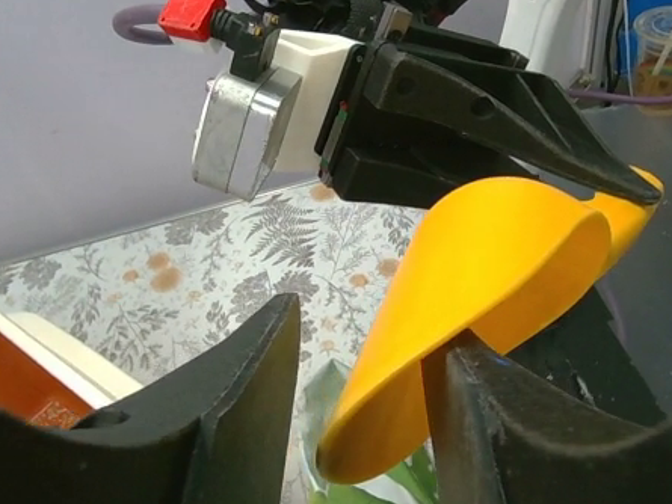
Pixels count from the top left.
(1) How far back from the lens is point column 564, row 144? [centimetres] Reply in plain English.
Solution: Point column 564, row 144 appears at a camera distance of 23.6cm.
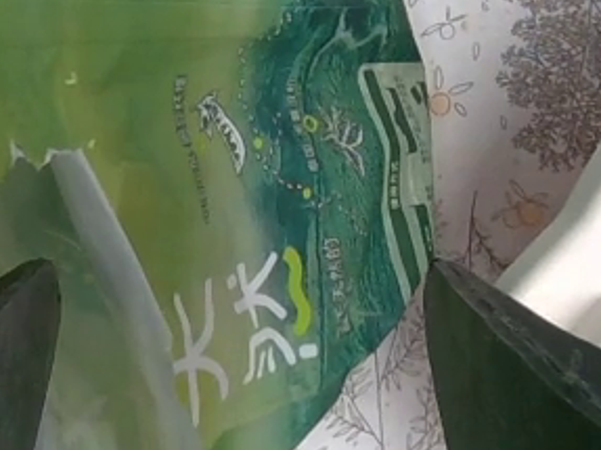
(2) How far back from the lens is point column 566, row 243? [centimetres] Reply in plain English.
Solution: Point column 566, row 243 appears at a camera distance of 25.2cm.
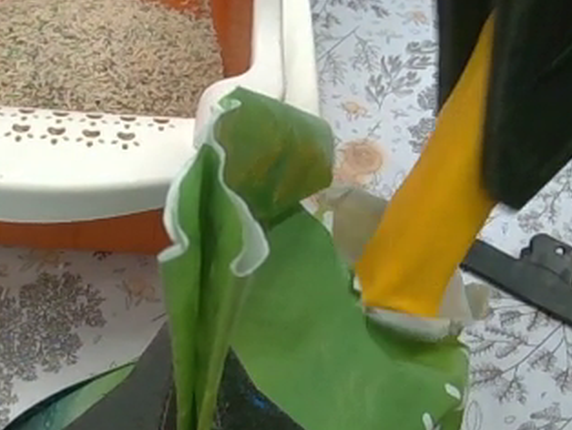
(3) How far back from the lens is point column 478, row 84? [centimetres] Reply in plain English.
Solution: Point column 478, row 84 appears at a camera distance of 20.3cm.
